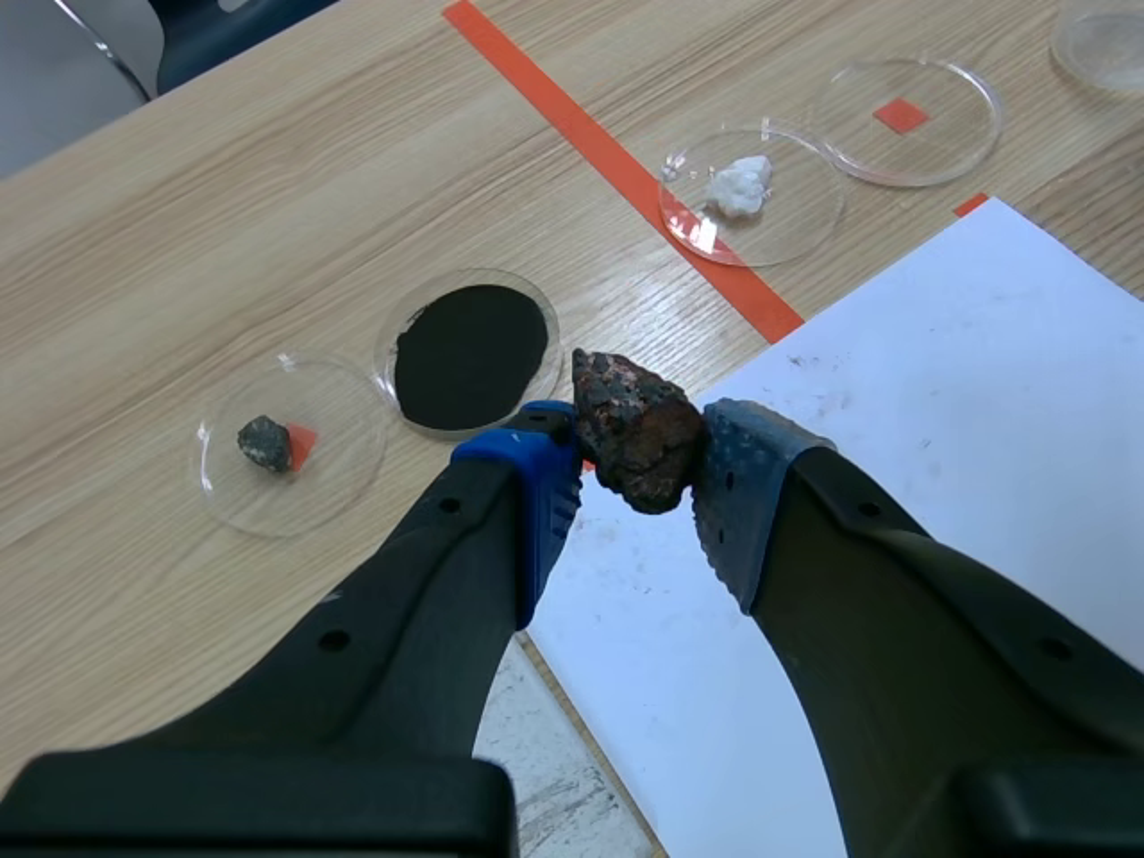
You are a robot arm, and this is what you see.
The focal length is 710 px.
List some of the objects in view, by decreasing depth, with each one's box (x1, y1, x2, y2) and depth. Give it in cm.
1. clear petri dish: [813, 59, 1003, 188], 36.2 cm
2. clear petri dish: [660, 118, 845, 268], 34.7 cm
3. white cotton ball: [708, 156, 772, 218], 33.7 cm
4. orange tape strip: [443, 0, 803, 343], 33.0 cm
5. clear petri dish: [375, 268, 563, 443], 32.9 cm
6. clear petri dish: [193, 352, 386, 536], 32.8 cm
7. black powder: [393, 284, 549, 431], 32.7 cm
8. orange tape strip: [288, 424, 318, 472], 32.3 cm
9. white paper sheet: [531, 200, 1144, 858], 29.3 cm

